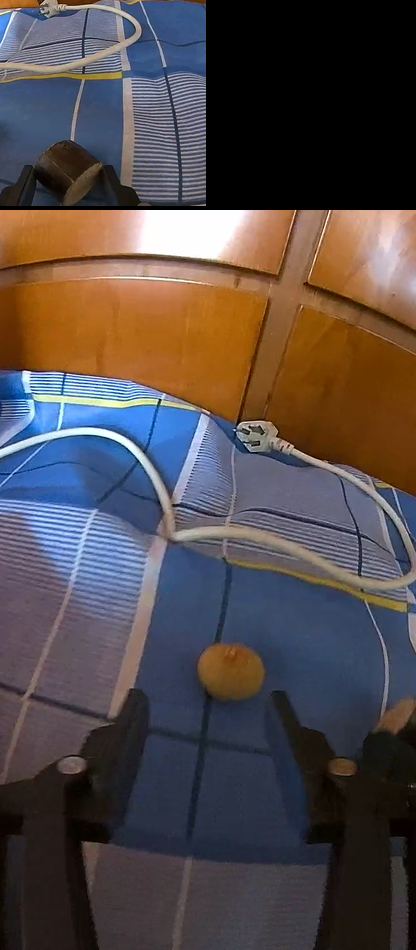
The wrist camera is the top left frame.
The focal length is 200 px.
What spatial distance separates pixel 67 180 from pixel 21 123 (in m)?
0.079

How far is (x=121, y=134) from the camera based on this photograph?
0.139 meters

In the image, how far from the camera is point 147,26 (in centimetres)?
21.5

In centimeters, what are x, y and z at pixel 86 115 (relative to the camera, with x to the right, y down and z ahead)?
(-1.3, 1.0, 15.2)

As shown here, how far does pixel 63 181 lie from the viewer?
0.095m

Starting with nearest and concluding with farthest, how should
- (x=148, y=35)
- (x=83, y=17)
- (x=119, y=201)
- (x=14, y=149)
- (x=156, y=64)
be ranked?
(x=119, y=201) → (x=14, y=149) → (x=156, y=64) → (x=148, y=35) → (x=83, y=17)

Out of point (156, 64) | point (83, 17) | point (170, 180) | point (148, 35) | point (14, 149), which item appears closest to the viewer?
point (170, 180)

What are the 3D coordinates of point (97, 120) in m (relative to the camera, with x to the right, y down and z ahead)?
(-0.005, 0.013, 0.148)

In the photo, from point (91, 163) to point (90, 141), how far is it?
3.5cm

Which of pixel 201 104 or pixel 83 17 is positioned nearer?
pixel 201 104

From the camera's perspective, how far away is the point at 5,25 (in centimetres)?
26.0

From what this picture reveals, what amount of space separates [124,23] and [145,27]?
1.01 inches

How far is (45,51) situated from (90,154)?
132 mm

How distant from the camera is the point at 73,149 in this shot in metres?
0.109

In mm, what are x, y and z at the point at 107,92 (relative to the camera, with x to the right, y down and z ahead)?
(4, -9, 164)

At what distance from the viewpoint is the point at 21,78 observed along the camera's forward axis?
0.178 metres

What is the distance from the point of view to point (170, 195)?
10.8cm

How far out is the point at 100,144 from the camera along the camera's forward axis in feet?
0.447

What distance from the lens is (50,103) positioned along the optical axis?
161 millimetres

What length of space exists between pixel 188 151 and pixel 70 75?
121 millimetres

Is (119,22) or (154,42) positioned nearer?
(154,42)

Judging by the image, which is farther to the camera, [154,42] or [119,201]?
[154,42]

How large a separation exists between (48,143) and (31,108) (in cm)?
3.7
